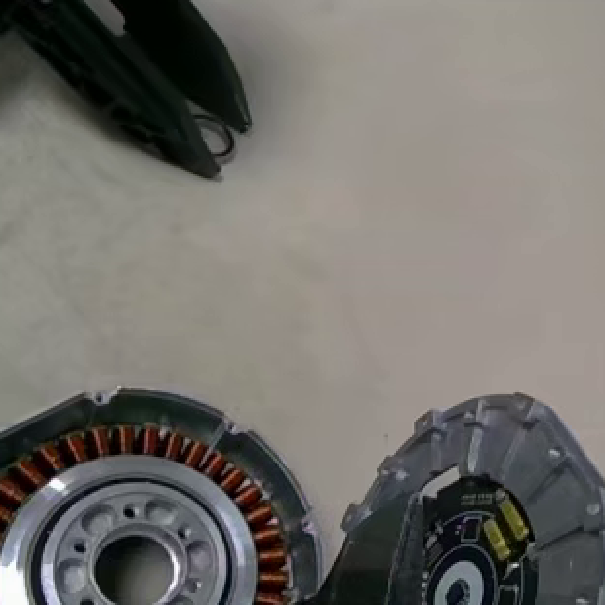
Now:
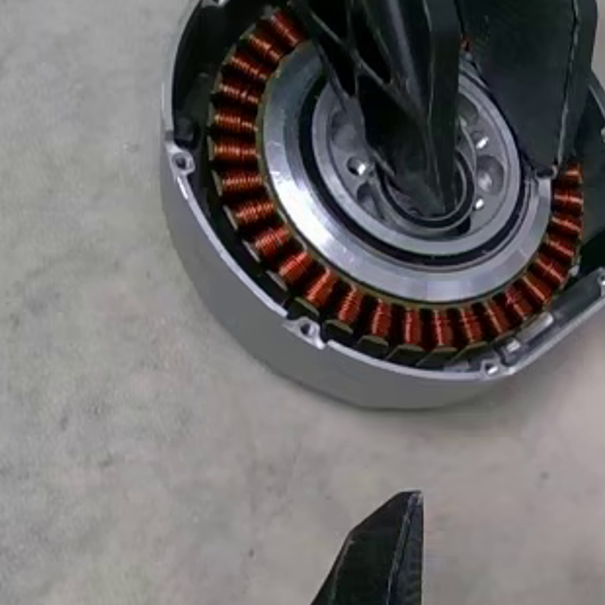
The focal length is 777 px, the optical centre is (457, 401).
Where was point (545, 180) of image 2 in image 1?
[250, 559]
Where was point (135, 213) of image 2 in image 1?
out of view
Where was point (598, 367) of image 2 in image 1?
out of view
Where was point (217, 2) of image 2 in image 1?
out of view
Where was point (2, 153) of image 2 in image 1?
out of view
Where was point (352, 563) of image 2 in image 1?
on the gripper
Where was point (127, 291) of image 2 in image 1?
out of view
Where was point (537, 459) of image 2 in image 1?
out of view
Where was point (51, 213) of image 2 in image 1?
out of view
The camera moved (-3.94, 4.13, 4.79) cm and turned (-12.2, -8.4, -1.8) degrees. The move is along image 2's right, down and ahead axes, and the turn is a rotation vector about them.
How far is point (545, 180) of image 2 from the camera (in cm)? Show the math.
Same point in image 1: (250, 559)
Lens distortion: small
With the camera's turn undone = (250, 559) rotated by (12.2, 8.4, 1.8) degrees = (369, 385)
Disparity in y = 385 - 180 = 205 px
Pixels from centre = 385 - 401 = -16 px
Depth = (focal length * move down - pixels from centre * move ahead) / disparity = (777 * 4.13 - (-16) * 4.79) / 205 = (3209.01 - (-76.64)) / 205 = 3285.65 / 205 = 16.0 cm
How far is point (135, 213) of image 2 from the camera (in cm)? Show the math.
Same point in image 1: out of view, so can't triangulate
Depth by eye ~ 13.7 cm
